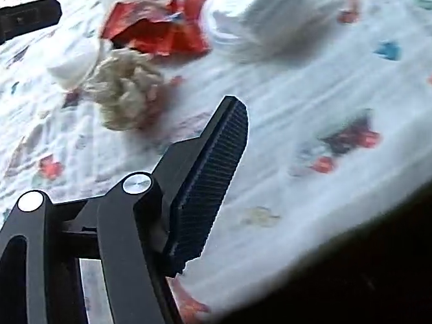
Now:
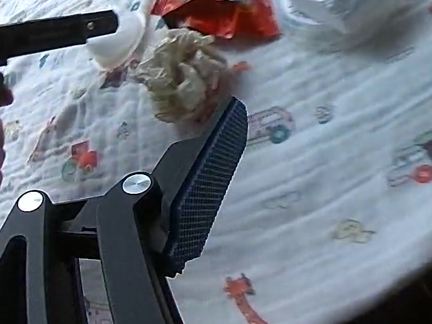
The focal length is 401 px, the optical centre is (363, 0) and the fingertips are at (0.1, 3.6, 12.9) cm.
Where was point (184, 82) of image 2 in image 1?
[124, 94]
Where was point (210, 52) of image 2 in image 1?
[148, 68]
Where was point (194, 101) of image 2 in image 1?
[135, 111]
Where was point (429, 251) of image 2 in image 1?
[326, 233]
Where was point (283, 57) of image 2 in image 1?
[211, 69]
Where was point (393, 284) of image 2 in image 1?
[295, 262]
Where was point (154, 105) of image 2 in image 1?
[103, 116]
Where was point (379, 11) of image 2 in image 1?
[290, 23]
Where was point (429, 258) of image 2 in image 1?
[326, 238]
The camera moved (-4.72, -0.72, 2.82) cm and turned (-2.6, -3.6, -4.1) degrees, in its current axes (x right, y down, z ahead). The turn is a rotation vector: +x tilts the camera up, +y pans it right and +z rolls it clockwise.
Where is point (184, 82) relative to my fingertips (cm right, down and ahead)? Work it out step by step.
Match in image 1: (124, 94)
Lens distortion: too large to triangulate
Depth: about 22.9 cm
Right of the camera: about -11.3 cm
Down from the camera: about 5.2 cm
From the fingertips = (right, down, depth) - fingertips = (-11.3, 5.2, 22.9) - (0.1, 3.6, 12.9) = (-11.4, 1.6, 10.0) cm
If I closed now, would that point be between the fingertips? no
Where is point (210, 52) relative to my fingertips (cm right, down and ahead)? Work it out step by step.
Match in image 1: (148, 68)
Lens distortion: too large to triangulate
Depth: about 25.8 cm
Right of the camera: about -10.5 cm
Down from the camera: about 3.6 cm
From the fingertips = (right, down, depth) - fingertips = (-10.5, 3.6, 25.8) - (0.1, 3.6, 12.9) = (-10.6, 0.0, 12.9) cm
If I closed now, would that point be between the fingertips? no
